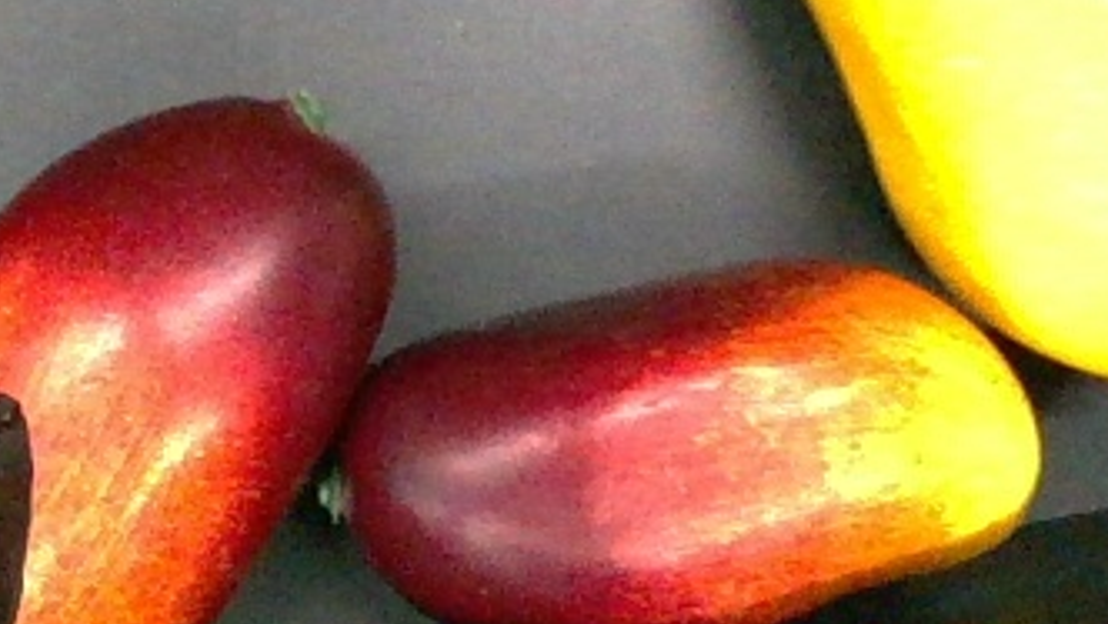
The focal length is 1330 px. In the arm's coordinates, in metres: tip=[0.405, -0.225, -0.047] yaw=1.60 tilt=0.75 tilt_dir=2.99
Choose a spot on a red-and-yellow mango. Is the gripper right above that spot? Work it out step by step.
Red-and-yellow mango: at (682, 458)
Where the gripper would land: (389, 447)
Gap right in the image ~ 0.044 m
Gap up in the image ~ -0.001 m
Image right, in the arm's axes = (cos(yaw), sin(yaw)) = (cos(1.60), sin(1.60)) = (-0.029, 1.000)
Image up, in the arm's axes = (-sin(yaw), cos(yaw)) = (-1.000, -0.029)
Move = gap right * image right + gap up * image up = 0.044 * (-0.029, 1.000) + (-0.001) * (-1.000, -0.029) = (0.000, 0.044) m
Target = tip + move = (0.405, -0.225) + (0.000, 0.044) = (0.405, -0.181) m
Distance to move = sqrt(0.000**2 + 0.044**2) = 0.044 m
Lined up (within 0.02 m)? 0.044 >= 0.02, so no
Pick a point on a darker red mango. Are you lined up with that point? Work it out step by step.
Darker red mango: at (148, 412)
Where the gripper would land: (389, 447)
Gap right in the image ~ -0.037 m
Gap up in the image ~ 0.004 m
Image right, in the arm's axes = (cos(yaw), sin(yaw)) = (cos(1.60), sin(1.60)) = (-0.029, 1.000)
Image up, in the arm's axes = (-sin(yaw), cos(yaw)) = (-1.000, -0.029)
Move = gap right * image right + gap up * image up = -0.037 * (-0.029, 1.000) + 0.004 * (-1.000, -0.029) = (-0.003, -0.037) m
Target = tip + move = (0.405, -0.225) + (-0.003, -0.037) = (0.402, -0.262) m
Distance to move = sqrt((-0.003)**2 + (-0.037)**2) = 0.037 m
Lined up (within 0.02 m)? 0.037 >= 0.02, so no
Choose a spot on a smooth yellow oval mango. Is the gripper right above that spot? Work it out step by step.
Smooth yellow oval mango: at (1049, 91)
Where the gripper would land: (389, 447)
Gap right in the image ~ 0.107 m
Gap up in the image ~ 0.059 m
Image right, in the arm's axes = (cos(yaw), sin(yaw)) = (cos(1.60), sin(1.60)) = (-0.029, 1.000)
Image up, in the arm's axes = (-sin(yaw), cos(yaw)) = (-1.000, -0.029)
Move = gap right * image right + gap up * image up = 0.107 * (-0.029, 1.000) + 0.059 * (-1.000, -0.029) = (-0.062, 0.105) m
Target = tip + move = (0.405, -0.225) + (-0.062, 0.105) = (0.343, -0.120) m
Distance to move = sqrt((-0.062)**2 + 0.105**2) = 0.122 m
Lined up (within 0.02 m)? 0.122 >= 0.02, so no
